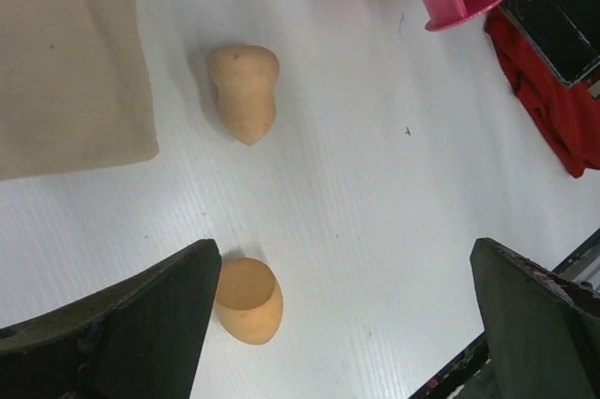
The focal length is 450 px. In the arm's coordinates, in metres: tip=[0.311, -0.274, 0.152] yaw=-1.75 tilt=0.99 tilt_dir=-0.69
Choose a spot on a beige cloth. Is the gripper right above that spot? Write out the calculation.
Beige cloth: at (30, 100)
Spot straight below the gripper: (203, 212)
Gap right in the image: about -0.082 m
Gap up in the image: about 0.057 m
Image right, in the arm's axes = (cos(yaw), sin(yaw)) = (cos(-1.75), sin(-1.75)) = (-0.178, -0.984)
Image up, in the arm's axes = (-sin(yaw), cos(yaw)) = (0.984, -0.178)
Move = gap right * image right + gap up * image up = -0.082 * (-0.178, -0.984) + 0.057 * (0.984, -0.178) = (0.071, 0.071) m
New position = tip + move = (0.311, -0.274) + (0.071, 0.071) = (0.382, -0.203) m
Distance to move = sqrt(0.071^2 + 0.071^2) = 0.100 m
Lined up (within 0.02 m)? 0.100 >= 0.02, so no
